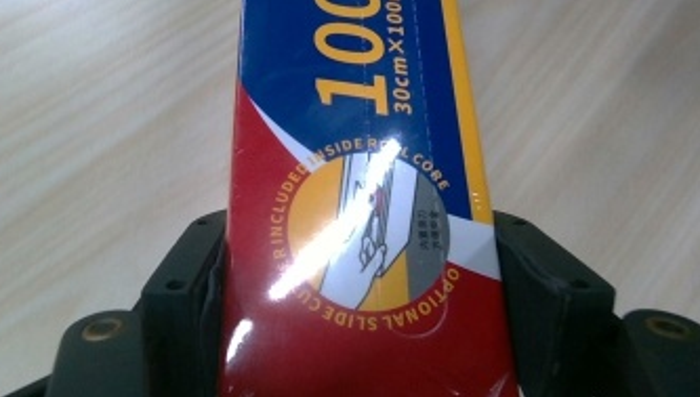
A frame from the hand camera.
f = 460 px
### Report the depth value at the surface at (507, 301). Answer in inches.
Close to 3.2 in.

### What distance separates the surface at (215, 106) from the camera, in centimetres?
Depth: 15.1 cm.

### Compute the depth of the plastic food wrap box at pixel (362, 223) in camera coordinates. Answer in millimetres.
Approximately 83 mm.

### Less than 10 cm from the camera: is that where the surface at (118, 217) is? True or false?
false

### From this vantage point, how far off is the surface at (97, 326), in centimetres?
Somewhere near 6.2 cm.

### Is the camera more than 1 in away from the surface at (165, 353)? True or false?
true

